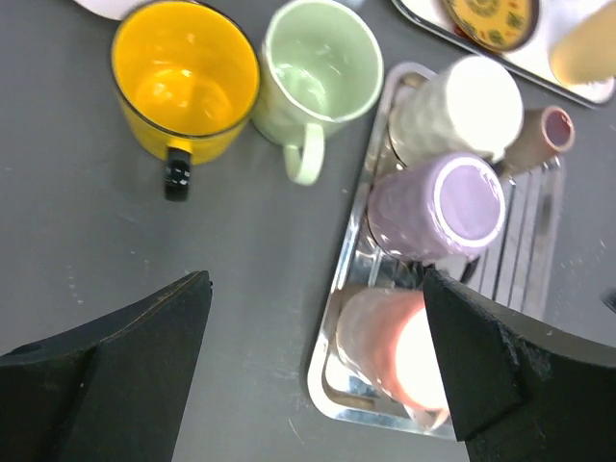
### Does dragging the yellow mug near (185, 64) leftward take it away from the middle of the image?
yes

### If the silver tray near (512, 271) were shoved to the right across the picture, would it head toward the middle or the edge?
the edge

